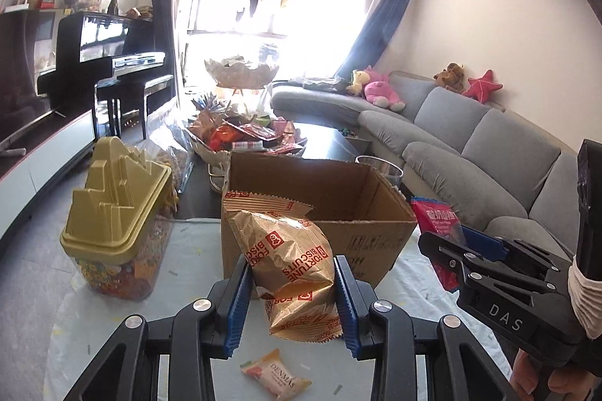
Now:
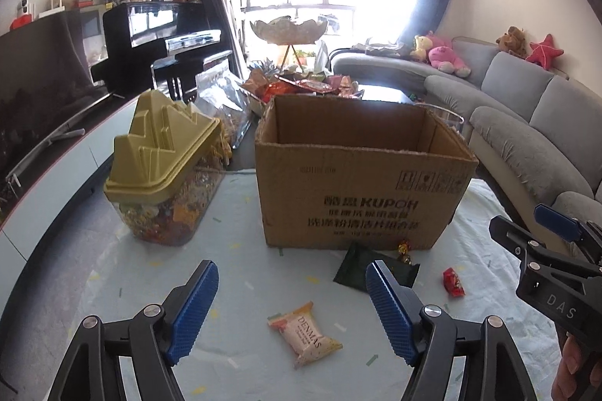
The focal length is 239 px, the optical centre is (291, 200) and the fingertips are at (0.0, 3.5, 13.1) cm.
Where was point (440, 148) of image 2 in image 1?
[381, 203]
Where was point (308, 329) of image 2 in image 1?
[281, 373]
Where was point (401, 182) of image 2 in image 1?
[351, 244]
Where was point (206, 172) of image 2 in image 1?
[158, 221]
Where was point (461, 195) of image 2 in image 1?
[402, 248]
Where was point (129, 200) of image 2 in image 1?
[89, 257]
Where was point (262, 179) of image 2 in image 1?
[225, 244]
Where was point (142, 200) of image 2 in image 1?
[105, 259]
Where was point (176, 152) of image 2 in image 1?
[135, 208]
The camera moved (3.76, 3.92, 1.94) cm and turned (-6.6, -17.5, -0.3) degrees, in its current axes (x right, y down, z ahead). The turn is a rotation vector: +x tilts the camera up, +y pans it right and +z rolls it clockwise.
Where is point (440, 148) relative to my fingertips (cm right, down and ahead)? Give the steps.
Same point in image 1: (381, 203)
Lens distortion: too large to triangulate
Depth ≈ 26.7 cm
Right of the camera ≈ 19.7 cm
Down from the camera ≈ -7.0 cm
Offset = (right, down, depth) - fingertips = (19.7, -7.0, 26.7) - (0.0, 3.5, 13.1) = (19.7, -10.5, 13.6) cm
Between the fingers? no
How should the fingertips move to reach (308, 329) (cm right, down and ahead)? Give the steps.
Same point in image 1: (281, 373)
Lens distortion: too large to triangulate
Depth ≈ 19.5 cm
Right of the camera ≈ 1.5 cm
Down from the camera ≈ 11.8 cm
Offset = (right, down, depth) - fingertips = (1.5, 11.8, 19.5) - (0.0, 3.5, 13.1) = (1.5, 8.3, 6.4) cm
Between the fingers? no
